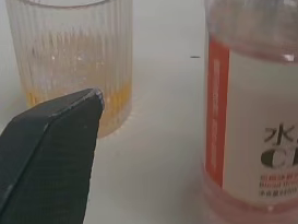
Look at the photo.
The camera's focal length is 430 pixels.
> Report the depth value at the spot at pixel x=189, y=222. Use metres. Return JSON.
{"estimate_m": 0.232}
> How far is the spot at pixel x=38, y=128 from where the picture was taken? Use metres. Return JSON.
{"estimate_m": 0.075}
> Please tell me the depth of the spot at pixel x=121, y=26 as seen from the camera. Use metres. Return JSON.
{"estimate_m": 0.241}
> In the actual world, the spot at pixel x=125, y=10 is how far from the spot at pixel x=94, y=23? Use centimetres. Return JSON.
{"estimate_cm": 2.2}
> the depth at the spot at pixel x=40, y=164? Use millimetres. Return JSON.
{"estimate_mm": 71}
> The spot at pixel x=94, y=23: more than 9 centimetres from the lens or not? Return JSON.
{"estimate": true}
